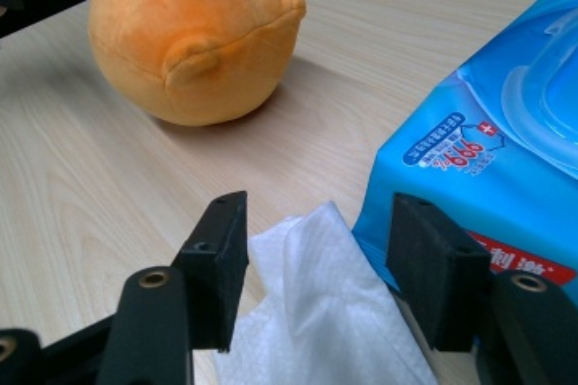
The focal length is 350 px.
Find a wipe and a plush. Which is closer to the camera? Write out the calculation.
Wipe: at (321, 321), depth ≈ 13.9 cm
Plush: at (193, 48), depth ≈ 18.4 cm
Depths: 13.9 < 18.4
Closer: wipe
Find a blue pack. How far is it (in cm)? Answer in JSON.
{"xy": [524, 135], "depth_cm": 13.2}
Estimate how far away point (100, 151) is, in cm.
27.0
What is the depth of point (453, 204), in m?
0.115
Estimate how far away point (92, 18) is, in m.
0.211
